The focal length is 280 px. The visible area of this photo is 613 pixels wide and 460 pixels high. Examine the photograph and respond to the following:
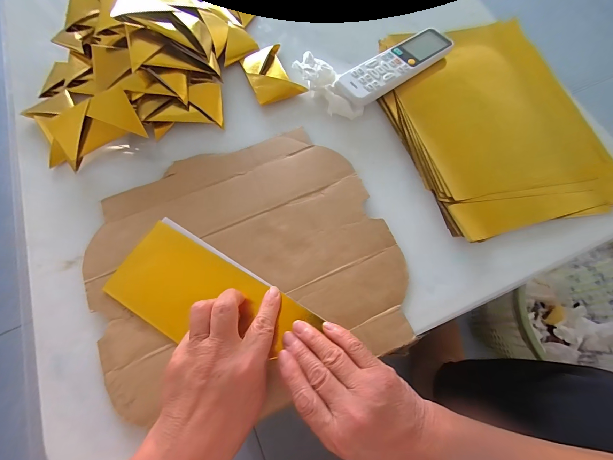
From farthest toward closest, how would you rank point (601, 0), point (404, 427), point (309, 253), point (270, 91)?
1. point (601, 0)
2. point (270, 91)
3. point (309, 253)
4. point (404, 427)

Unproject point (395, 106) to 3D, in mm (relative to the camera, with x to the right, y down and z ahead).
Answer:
(118, -163, 369)

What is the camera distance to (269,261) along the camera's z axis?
29.8 cm

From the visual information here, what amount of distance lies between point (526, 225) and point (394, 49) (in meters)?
0.280

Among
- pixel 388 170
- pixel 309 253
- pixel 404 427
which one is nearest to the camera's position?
pixel 404 427

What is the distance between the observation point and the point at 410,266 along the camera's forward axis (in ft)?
0.983

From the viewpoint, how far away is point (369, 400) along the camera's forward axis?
217 millimetres

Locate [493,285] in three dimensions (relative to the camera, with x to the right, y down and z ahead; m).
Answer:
(0.189, 0.057, 0.283)

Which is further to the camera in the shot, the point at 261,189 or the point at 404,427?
the point at 261,189

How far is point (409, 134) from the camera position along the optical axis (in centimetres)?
34.7

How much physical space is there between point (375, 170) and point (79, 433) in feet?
1.295

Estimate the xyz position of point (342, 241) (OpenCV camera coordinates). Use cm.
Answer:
(3.9, 1.2, 30.4)

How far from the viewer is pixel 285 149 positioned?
347 mm

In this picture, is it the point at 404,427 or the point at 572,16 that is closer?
the point at 404,427

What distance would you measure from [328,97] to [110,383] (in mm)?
384

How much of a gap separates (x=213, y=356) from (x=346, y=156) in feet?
0.853

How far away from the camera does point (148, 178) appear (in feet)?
1.129

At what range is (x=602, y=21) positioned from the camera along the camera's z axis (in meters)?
1.306

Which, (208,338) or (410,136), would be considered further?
(410,136)

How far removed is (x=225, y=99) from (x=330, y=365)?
1.127 feet

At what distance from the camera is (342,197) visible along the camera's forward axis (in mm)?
321

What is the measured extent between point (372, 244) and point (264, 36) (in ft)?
1.171

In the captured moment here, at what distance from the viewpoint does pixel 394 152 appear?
338 mm
